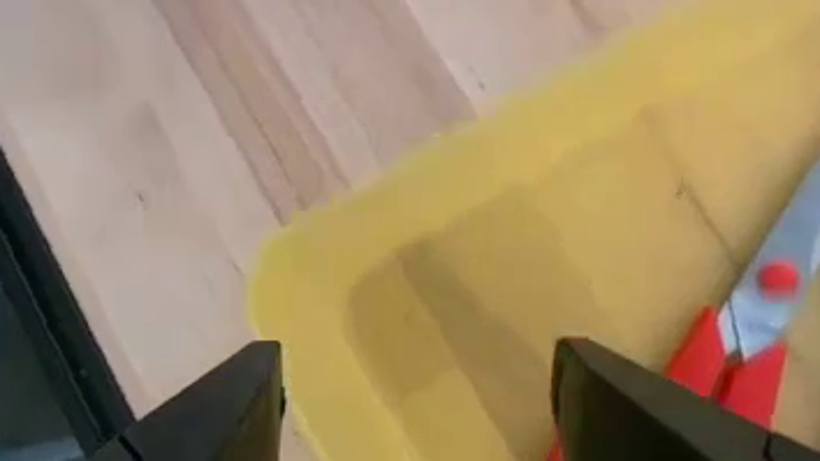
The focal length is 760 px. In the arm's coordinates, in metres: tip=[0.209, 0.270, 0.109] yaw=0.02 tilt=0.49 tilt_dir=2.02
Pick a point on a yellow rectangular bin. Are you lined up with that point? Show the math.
Yellow rectangular bin: at (598, 214)
Going straight down, the gripper lands at: (483, 345)
Offset right in the picture ≈ 0.034 m
Offset up in the picture ≈ 0.037 m
Picture right, in the arm's axes = (cos(yaw), sin(yaw)) = (cos(0.02), sin(0.02)) = (1.000, 0.020)
Picture up, in the arm's axes = (-sin(yaw), cos(yaw)) = (-0.020, 1.000)
Move = offset right × picture right + offset up × picture up = 0.034 × (1.000, 0.020) + 0.037 × (-0.020, 1.000) = (0.033, 0.038) m
New position = tip + move = (0.209, 0.270) + (0.033, 0.038) = (0.242, 0.308) m
Length of the move = √(0.033² + 0.038²) = 0.050 m
Lined up (within 0.02 m)? 0.050 ≥ 0.02, so no
